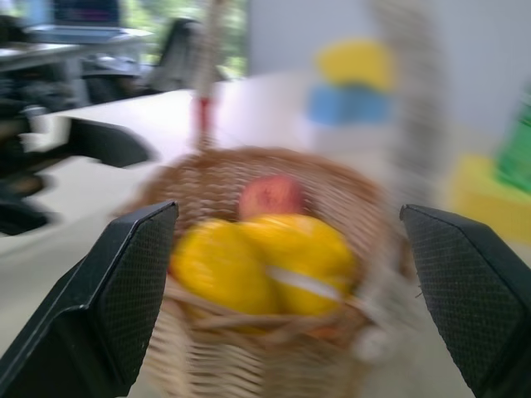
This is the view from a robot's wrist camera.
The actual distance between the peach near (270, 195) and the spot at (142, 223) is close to one hundred ninety millimetres.
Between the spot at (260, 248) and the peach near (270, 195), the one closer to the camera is the spot at (260, 248).
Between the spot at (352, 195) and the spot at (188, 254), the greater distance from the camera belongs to the spot at (352, 195).
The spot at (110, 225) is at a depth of seventy-six millimetres.
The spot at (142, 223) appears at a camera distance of seventy-six millimetres.
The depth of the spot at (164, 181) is two hundred thirty-nine millimetres.
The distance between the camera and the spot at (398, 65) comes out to one hundred nine millimetres.
